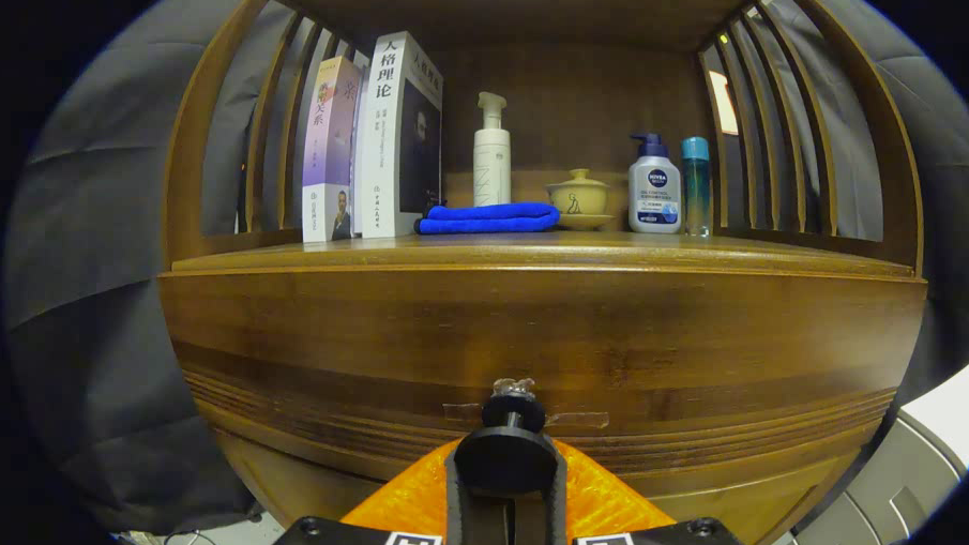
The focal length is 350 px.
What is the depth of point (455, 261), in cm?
14.2
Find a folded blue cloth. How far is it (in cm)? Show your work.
Pixel: (488, 217)
Opposite edges: (417, 221), (559, 216)
Span in the image = sqrt((559 - 417)**2 + (221 - 216)**2) = 142 px
True span ~ 13.7 cm
Depth = focal length * true span / span in the image = 350 * 13.7 / 142 = 33.8 cm
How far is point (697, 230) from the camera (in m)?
0.382
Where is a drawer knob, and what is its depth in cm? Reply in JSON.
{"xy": [508, 447], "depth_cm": 11.5}
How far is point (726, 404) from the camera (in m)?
0.144
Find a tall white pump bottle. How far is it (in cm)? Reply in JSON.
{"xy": [493, 154], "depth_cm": 36.1}
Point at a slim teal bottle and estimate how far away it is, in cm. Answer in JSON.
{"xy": [696, 184], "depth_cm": 36.3}
